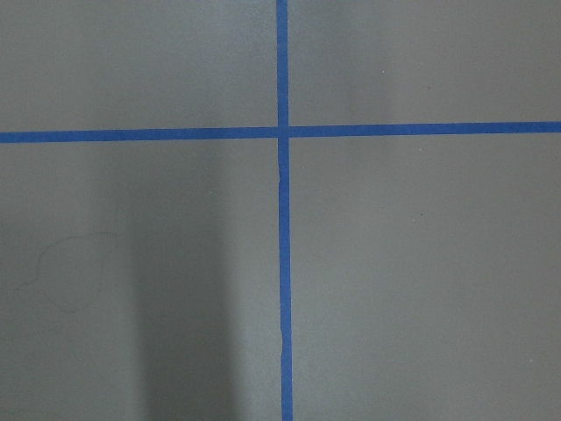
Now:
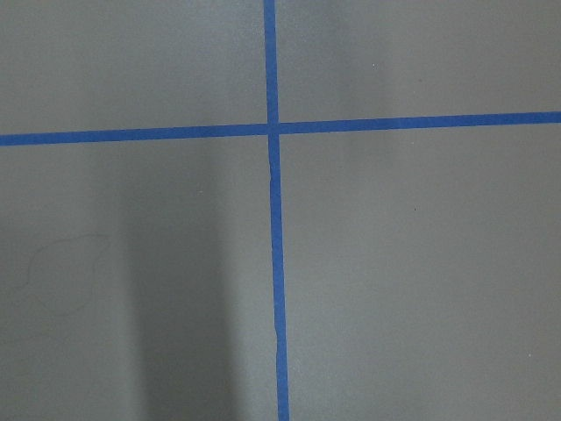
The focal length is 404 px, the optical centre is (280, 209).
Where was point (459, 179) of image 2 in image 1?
[465, 185]
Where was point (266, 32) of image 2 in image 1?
[277, 37]
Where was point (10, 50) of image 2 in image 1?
[24, 48]
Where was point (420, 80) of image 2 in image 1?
[428, 87]
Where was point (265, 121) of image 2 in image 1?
[275, 124]
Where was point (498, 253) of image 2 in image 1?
[501, 258]
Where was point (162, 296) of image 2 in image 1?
[169, 294]
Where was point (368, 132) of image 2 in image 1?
[376, 137]
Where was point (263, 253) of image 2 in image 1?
[270, 254]
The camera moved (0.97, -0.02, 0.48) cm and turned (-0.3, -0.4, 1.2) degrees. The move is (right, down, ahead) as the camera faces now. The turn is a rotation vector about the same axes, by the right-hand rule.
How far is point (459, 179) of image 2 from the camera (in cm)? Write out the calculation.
Match in image 1: (465, 185)
Lens distortion: small
Without the rotation = (465, 185) rotated by (0.3, 0.4, -1.2) degrees = (468, 179)
Shift in x = 468 - 459 = 9 px, too small to triangulate
Depth by eye ~ 35.6 cm
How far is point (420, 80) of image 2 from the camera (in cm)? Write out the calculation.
Match in image 1: (428, 87)
Lens distortion: small
Without the rotation = (428, 87) rotated by (0.3, 0.4, -1.2) degrees = (429, 81)
Shift in x = 429 - 420 = 9 px, too small to triangulate
Depth by eye ~ 35.3 cm
